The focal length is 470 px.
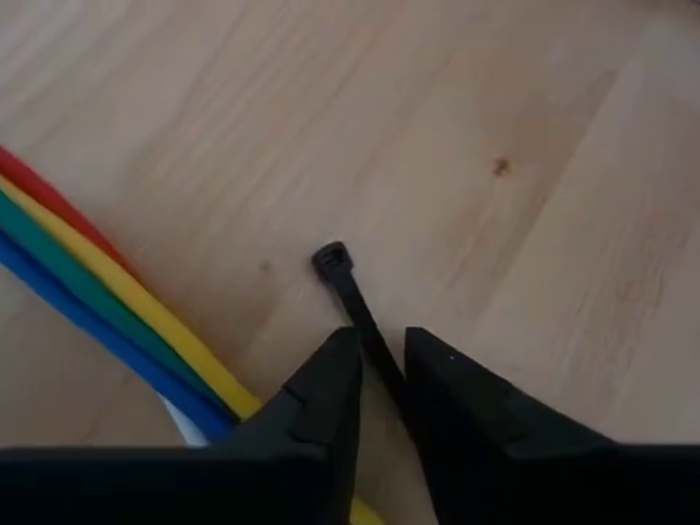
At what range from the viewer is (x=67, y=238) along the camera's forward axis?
92 mm

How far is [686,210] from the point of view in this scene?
133 millimetres

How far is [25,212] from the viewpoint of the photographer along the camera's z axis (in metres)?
0.091

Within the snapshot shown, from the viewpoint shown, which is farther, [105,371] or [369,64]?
[369,64]

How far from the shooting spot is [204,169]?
101mm

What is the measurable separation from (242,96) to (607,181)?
0.097m

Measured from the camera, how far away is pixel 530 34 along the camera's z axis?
0.423ft

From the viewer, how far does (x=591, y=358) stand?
11.9 centimetres

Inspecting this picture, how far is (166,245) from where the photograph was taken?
96 mm

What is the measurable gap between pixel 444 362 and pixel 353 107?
6.4 cm

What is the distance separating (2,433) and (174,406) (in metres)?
0.031

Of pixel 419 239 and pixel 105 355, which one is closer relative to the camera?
pixel 105 355

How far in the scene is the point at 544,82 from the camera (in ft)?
0.418

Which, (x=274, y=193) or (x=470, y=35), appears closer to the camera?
(x=274, y=193)

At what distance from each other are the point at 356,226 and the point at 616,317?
7.2cm

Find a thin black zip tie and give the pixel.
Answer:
(353,298)

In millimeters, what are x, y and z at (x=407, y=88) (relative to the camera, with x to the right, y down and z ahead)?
(14, -43, 118)

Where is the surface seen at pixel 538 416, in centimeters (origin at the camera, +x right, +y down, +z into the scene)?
(2.6, 2.1, 6.6)
